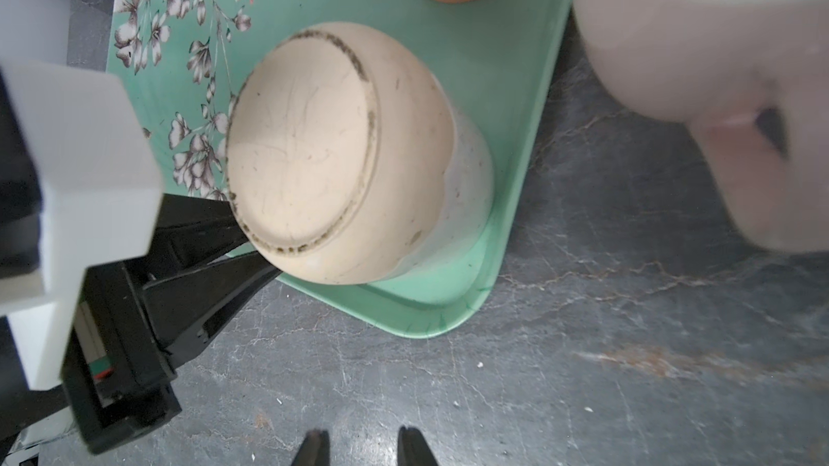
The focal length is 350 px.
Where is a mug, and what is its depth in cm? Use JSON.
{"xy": [361, 167], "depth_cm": 9.9}
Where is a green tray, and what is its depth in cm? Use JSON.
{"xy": [488, 42], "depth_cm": 17.1}
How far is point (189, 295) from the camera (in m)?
0.13
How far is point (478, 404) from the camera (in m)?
0.17
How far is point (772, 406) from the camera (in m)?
0.12
